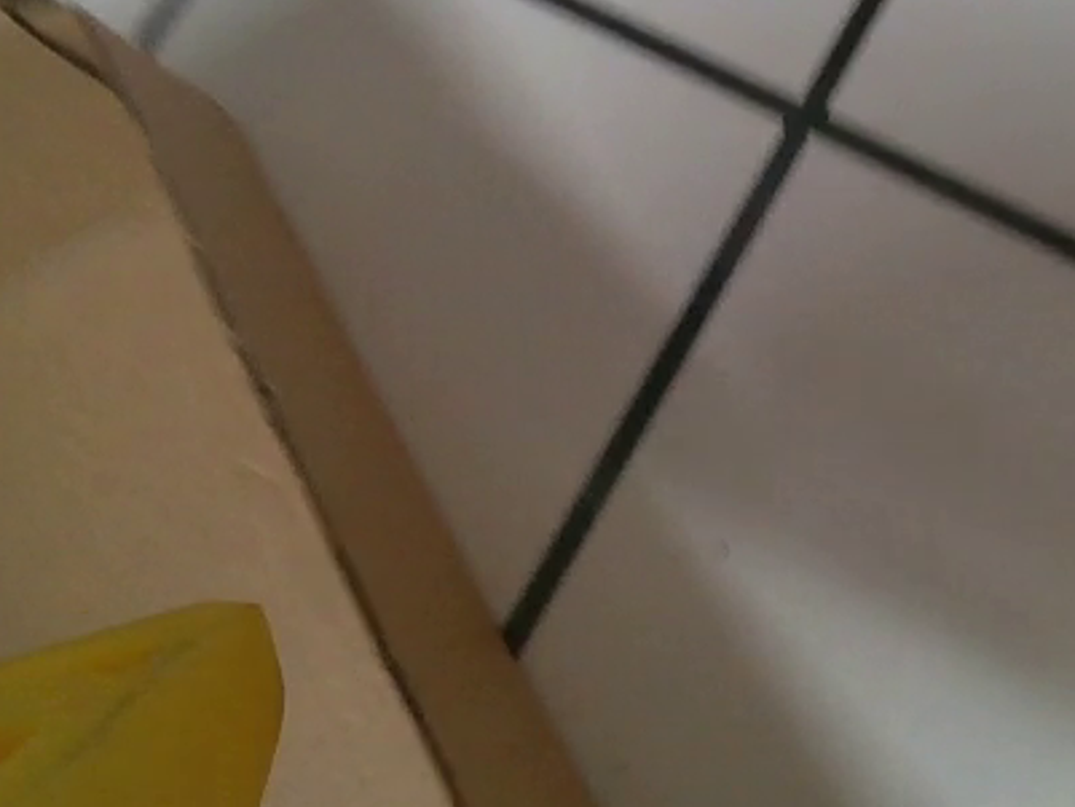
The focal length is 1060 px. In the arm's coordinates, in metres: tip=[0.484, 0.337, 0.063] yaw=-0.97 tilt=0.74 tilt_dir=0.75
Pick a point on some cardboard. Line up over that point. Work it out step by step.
Cardboard: pixel (108, 416)
Going straight down, the gripper lands at: (760, 620)
Error right in the picture ≈ -0.096 m
Error up in the picture ≈ 0.030 m
Picture right, in the arm's axes = (cos(yaw), sin(yaw)) = (cos(-0.97), sin(-0.97)) = (0.565, -0.825)
Picture up, in the arm's axes = (-sin(yaw), cos(yaw)) = (0.825, 0.565)
Move = error right * picture right + error up * picture up = -0.096 * (0.565, -0.825) + 0.030 * (0.825, 0.565) = (-0.029, 0.096) m
New position = tip + move = (0.484, 0.337) + (-0.029, 0.096) = (0.455, 0.433) m
Length of the move = sqrt((-0.029)^2 + 0.096^2) = 0.100 m
Lined up before moving (within 0.02 m)? 0.100 >= 0.02, so no
